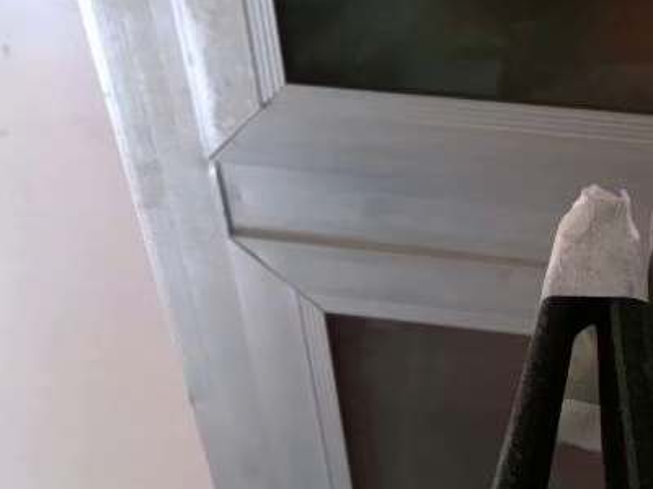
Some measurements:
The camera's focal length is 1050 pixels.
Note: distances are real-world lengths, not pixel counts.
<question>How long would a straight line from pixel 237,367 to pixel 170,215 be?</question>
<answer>About 0.078 m.</answer>
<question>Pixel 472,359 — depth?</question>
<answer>About 0.422 m.</answer>
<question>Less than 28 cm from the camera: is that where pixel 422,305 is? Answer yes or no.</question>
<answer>No.</answer>
